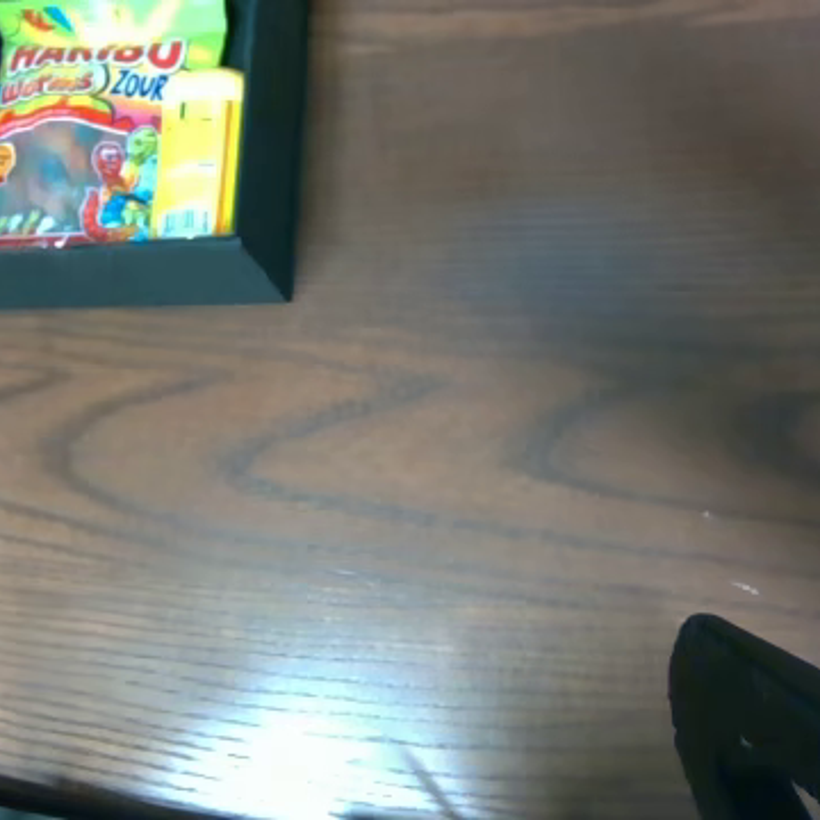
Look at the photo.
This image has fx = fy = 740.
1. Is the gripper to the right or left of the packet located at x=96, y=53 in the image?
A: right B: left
A
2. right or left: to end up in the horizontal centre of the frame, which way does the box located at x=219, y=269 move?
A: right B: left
A
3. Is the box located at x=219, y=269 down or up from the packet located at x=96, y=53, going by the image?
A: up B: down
B
